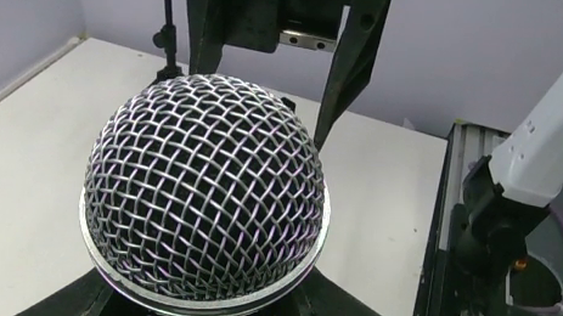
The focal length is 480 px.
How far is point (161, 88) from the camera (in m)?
0.095
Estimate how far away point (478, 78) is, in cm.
74.4
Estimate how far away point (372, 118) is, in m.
0.862
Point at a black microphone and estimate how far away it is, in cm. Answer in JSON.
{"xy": [207, 201], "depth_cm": 8.4}
